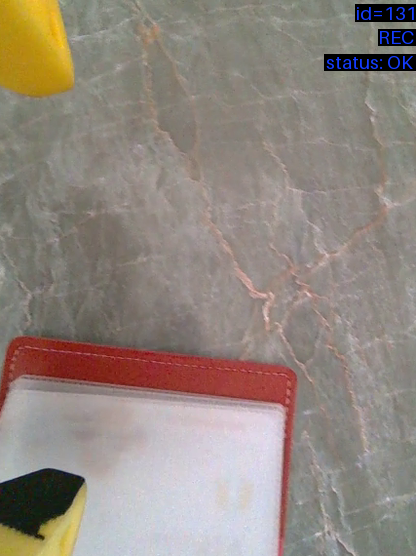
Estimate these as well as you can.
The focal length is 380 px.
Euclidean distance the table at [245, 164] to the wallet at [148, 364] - 0.089 metres
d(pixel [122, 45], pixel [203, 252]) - 0.097 metres
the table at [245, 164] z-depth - 0.158 metres
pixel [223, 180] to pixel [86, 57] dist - 0.079 metres
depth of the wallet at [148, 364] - 0.140 metres
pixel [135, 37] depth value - 0.163 metres
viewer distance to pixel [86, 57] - 0.160 metres
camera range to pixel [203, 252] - 0.151 metres
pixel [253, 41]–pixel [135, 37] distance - 0.051 metres
